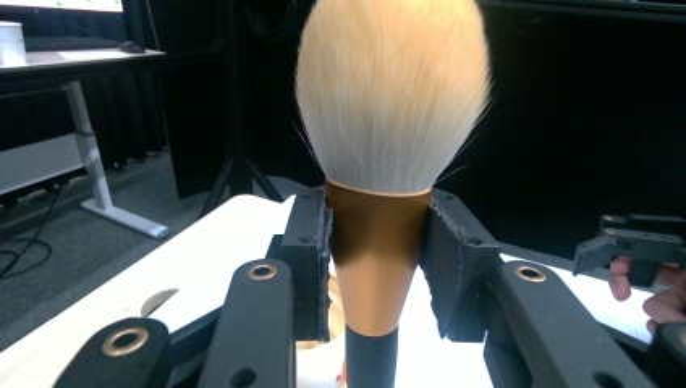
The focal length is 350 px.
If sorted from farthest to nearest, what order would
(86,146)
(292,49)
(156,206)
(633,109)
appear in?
1. (156,206)
2. (86,146)
3. (292,49)
4. (633,109)

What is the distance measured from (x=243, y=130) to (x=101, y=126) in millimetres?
1133

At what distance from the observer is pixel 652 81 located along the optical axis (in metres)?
0.950

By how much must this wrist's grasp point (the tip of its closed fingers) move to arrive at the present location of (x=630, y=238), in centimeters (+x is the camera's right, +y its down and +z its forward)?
(21.2, 2.8, 15.5)

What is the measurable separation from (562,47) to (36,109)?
6.228 feet

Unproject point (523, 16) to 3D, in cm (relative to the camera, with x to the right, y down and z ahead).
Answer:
(52.3, -50.7, 99.8)

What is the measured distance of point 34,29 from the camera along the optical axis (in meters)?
1.340

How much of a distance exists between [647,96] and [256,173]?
1.326 metres

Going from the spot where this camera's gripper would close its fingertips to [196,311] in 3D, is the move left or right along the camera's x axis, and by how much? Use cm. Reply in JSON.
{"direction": "left", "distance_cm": 15.6}

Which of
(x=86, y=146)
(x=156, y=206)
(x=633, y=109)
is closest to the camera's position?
(x=633, y=109)

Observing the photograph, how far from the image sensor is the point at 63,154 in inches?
58.69

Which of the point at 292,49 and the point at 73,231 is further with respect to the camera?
the point at 73,231

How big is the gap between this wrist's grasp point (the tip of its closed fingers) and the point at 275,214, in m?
0.443

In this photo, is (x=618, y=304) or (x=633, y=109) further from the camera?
(x=633, y=109)

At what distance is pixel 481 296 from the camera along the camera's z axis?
0.073 meters

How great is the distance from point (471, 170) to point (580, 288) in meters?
0.866

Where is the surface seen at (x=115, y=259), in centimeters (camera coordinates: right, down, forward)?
(-90.3, 26.5, 139.1)

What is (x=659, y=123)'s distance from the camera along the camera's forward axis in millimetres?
986

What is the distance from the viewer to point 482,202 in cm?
127.9

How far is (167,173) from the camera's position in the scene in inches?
81.09

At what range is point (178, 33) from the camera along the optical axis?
4.489ft

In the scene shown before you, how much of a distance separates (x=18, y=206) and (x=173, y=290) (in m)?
1.843

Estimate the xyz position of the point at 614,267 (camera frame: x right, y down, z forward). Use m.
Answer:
(0.224, 0.061, 0.285)

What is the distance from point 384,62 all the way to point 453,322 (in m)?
0.056

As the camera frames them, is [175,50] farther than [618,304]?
Yes

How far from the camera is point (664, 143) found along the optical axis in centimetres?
100.2

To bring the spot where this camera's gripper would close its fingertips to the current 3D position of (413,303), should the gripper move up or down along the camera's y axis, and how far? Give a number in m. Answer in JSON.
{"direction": "down", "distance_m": 0.112}
